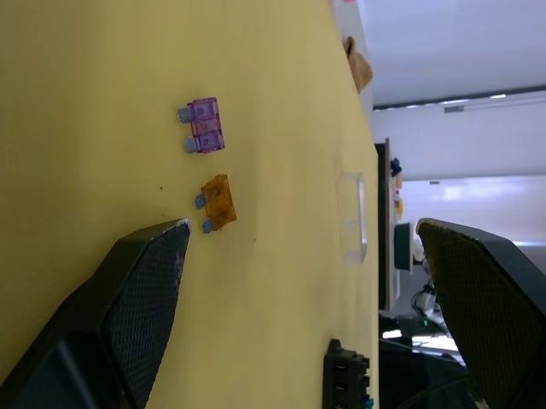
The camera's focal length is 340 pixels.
* **depth reading for point [112, 281]:** 6.4 cm
* **depth reading for point [351, 374]:** 26.3 cm
* **depth reading for point [526, 271]:** 6.2 cm
* **depth reading for point [209, 64]:** 12.6 cm
